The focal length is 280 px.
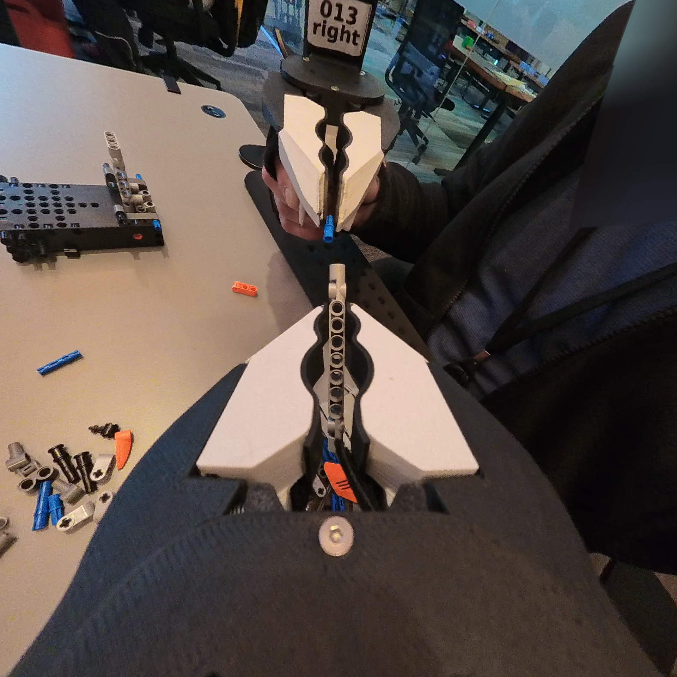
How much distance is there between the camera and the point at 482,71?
212.5 centimetres

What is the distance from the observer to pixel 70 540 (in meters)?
0.16

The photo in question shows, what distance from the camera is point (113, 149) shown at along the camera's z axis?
21.2 cm

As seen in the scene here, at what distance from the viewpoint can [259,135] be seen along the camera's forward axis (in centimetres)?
46.1

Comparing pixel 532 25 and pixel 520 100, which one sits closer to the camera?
pixel 532 25

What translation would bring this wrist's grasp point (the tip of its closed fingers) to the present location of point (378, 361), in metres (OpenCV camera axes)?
(0.013, 0.023, -0.056)

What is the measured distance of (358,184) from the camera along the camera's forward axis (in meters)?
0.15

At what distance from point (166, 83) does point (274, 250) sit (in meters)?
0.36

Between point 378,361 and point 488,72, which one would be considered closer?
point 378,361

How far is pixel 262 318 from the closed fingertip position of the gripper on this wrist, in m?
0.15

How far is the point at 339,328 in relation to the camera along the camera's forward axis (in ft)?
0.43

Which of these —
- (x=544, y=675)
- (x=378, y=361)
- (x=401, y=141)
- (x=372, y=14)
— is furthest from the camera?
(x=401, y=141)

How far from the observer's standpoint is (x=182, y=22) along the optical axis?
1322mm

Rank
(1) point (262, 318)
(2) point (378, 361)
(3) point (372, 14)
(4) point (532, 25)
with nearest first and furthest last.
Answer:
(2) point (378, 361), (3) point (372, 14), (1) point (262, 318), (4) point (532, 25)

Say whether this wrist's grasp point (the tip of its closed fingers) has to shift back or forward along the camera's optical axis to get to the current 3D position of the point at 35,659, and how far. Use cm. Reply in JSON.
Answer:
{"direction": "back", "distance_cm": 11.2}

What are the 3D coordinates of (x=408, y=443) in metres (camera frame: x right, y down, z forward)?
(0.017, 0.025, 0.069)

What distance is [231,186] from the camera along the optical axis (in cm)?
36.7

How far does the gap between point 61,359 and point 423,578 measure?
25.3 centimetres

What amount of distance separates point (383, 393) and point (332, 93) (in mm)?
204

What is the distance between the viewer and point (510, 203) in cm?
27.3

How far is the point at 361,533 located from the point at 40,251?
30.8cm

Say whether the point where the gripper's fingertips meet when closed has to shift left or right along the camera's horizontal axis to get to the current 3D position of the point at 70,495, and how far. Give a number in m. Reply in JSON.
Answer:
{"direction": "left", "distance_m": 0.151}

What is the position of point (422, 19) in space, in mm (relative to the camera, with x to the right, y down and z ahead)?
(638, -2422, 2155)

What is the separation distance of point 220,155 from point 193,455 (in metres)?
0.45

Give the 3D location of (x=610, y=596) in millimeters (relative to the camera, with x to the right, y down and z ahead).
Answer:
(303, 287, 316)

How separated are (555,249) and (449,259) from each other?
9.6cm

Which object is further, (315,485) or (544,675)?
(315,485)
